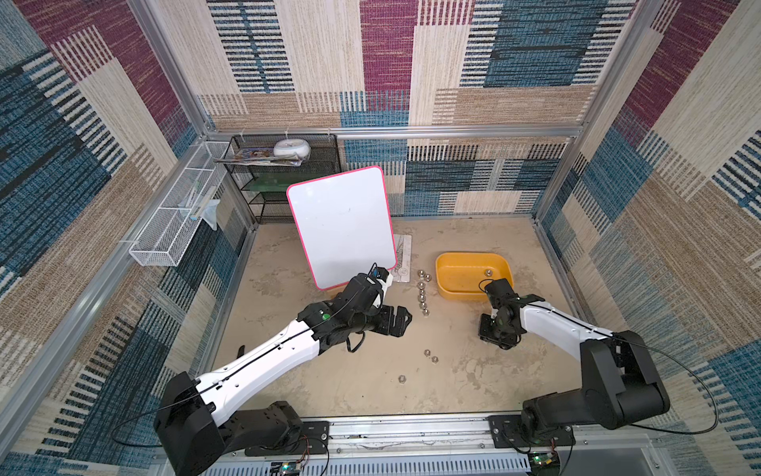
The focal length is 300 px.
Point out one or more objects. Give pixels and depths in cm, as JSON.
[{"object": "black wire shelf rack", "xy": [264, 189], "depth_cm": 93.9}, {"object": "white round device", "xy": [283, 149], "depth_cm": 90.6}, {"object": "magazine on shelf", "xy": [257, 156], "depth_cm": 93.2}]
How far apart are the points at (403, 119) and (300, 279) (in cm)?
63.1
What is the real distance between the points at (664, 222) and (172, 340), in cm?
126.7
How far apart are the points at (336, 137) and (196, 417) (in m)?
0.81
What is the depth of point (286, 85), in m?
0.85
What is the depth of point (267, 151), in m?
0.95
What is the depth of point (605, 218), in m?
0.90
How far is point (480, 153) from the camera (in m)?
1.06
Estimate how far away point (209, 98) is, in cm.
87.5
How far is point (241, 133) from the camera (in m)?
0.93
